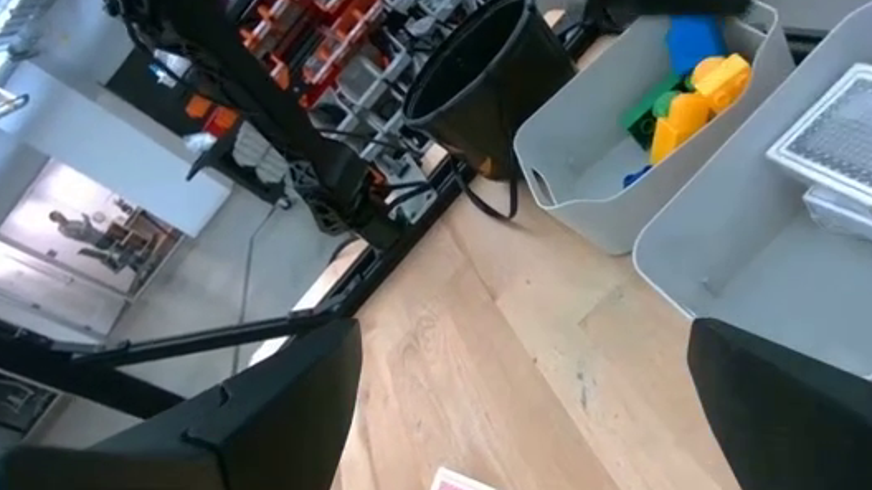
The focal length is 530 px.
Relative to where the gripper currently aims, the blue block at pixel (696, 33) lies 0.154 m to the right and 0.068 m up.
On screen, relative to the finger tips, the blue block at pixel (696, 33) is higher.
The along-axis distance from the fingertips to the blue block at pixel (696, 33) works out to 0.328 m.
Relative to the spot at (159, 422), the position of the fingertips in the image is higher.
